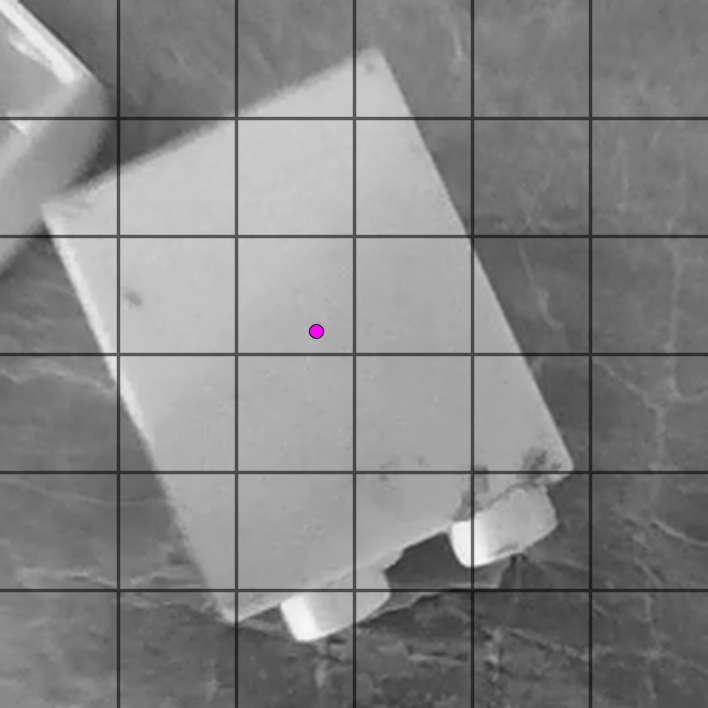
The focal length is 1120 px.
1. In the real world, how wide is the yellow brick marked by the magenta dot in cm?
3.1 cm.
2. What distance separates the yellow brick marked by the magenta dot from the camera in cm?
9.2 cm.
